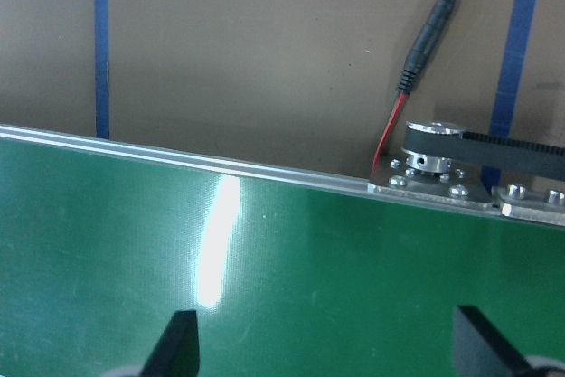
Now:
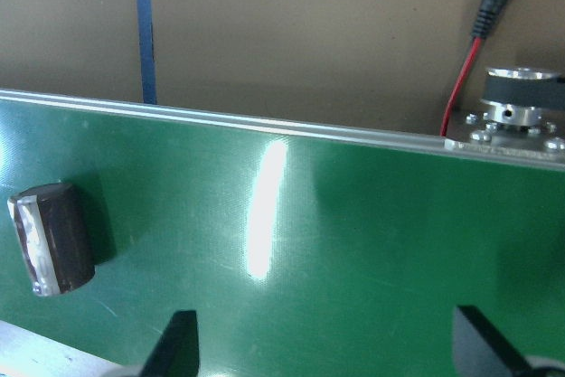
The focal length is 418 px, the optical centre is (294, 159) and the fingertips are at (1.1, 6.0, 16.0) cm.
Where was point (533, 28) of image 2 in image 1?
[448, 87]
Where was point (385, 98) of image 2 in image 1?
[325, 141]
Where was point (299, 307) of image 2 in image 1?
[252, 329]
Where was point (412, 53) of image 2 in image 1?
[347, 103]
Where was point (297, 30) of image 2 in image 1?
[247, 76]
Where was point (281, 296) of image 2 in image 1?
[237, 317]
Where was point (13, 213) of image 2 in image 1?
out of view
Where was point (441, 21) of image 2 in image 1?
[372, 76]
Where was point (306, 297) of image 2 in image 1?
[260, 319]
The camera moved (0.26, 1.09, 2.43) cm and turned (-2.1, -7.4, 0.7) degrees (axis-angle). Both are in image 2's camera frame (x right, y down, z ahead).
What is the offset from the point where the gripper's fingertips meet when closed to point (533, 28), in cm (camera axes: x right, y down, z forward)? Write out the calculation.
Match in image 1: (448, 87)
Lens distortion: small
With the camera's turn undone = (448, 87) rotated by (2.1, 7.4, -0.7) degrees = (513, 64)
Disparity in y = 64 - 28 = 36 px
Pixels from centre = 64 - 159 = -95 px
Depth = (focal length * move down - pixels from centre * move ahead) / disparity = (418 * 1.09 - (-95) * 2.43) / 36 = (455.62 - (-230.85)) / 36 = 686.47 / 36 = 19.1 cm
Right of the camera = (x - centre x) * depth / focal length = (533 - 294) * 19.1 / 418 = 10.9 cm
Down from the camera = (y - centre y) * depth / focal length = (28 - 159) * 19.1 / 418 = -6.0 cm
From the fingertips = (right, down, depth) - fingertips = (10.9, -6.0, 19.1) - (1.1, 6.0, 16.0) = (9.8, -12.0, 3.1) cm
Would the fingertips close on that exact spot? no
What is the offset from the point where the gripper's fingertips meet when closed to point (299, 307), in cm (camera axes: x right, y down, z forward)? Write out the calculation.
Match in image 1: (252, 329)
Lens distortion: small
With the camera's turn undone = (252, 329) rotated by (2.1, 7.4, -0.7) degrees = (308, 311)
Disparity in x = 308 - 299 = 9 px, too small to triangulate
Depth ≈ 18.9 cm
Right of the camera = (x - centre x) * depth / focal length = (299 - 294) * 18.9 / 418 = 0.2 cm
Down from the camera = (y - centre y) * depth / focal length = (307 - 159) * 18.9 / 418 = 6.7 cm
From the fingertips = (right, down, depth) - fingertips = (0.2, 6.7, 18.9) - (1.1, 6.0, 16.0) = (-0.9, 0.7, 2.9) cm
Would the fingertips close on that exact spot? no
